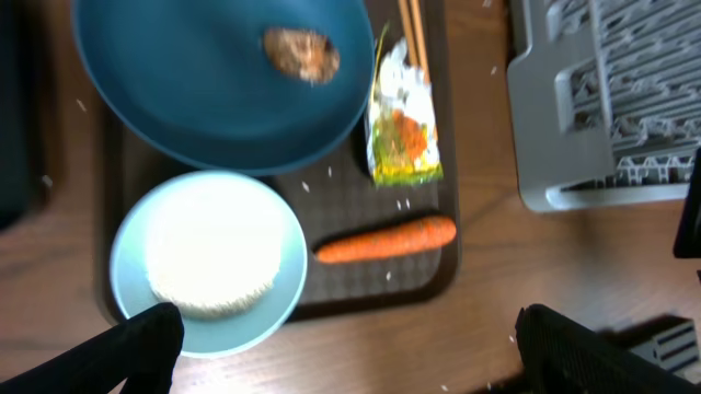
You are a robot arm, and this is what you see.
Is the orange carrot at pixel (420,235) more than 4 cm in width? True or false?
False.
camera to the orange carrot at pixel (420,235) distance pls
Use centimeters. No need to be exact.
31 cm.
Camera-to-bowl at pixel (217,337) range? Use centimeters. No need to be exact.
24 cm.
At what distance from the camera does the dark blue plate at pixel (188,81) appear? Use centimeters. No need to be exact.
27 cm.
